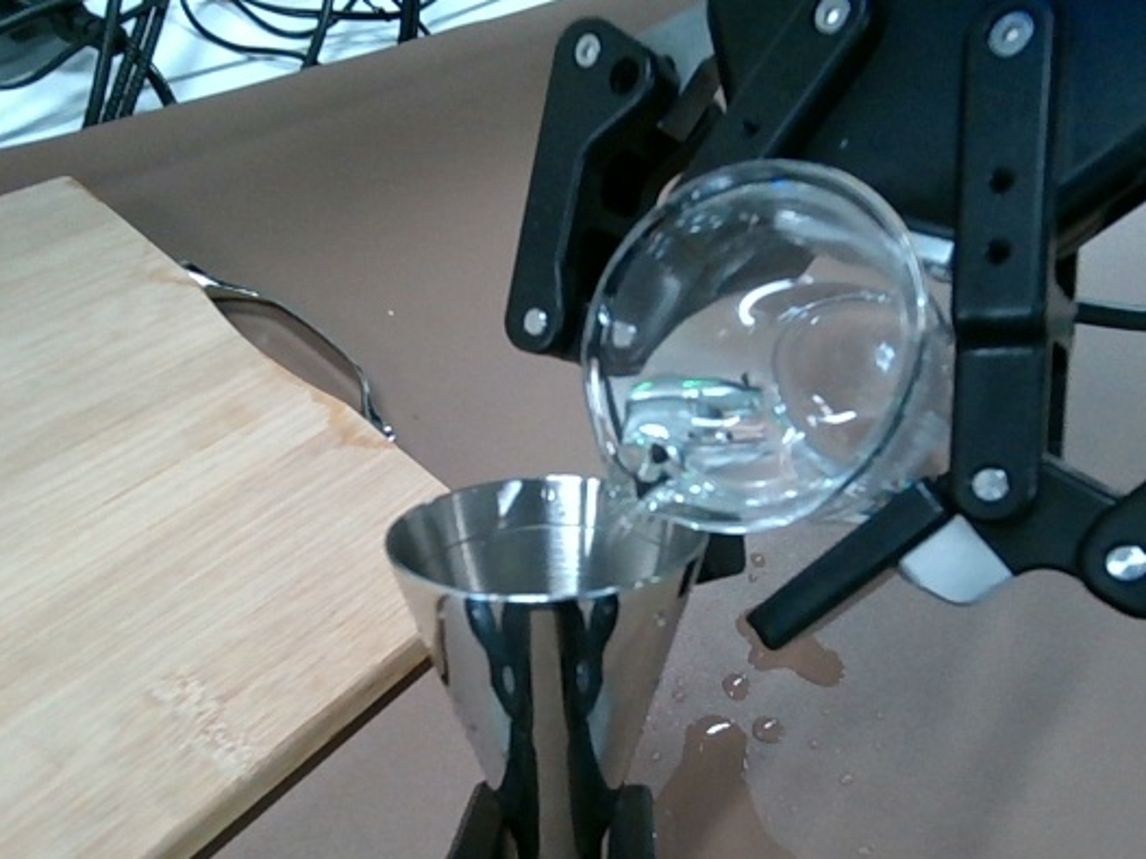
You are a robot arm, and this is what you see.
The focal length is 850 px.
Does the cup stretch wider than 27 millimetres? yes
What is the distance between the camera and the jigger in millimeters? About 108 millimetres.
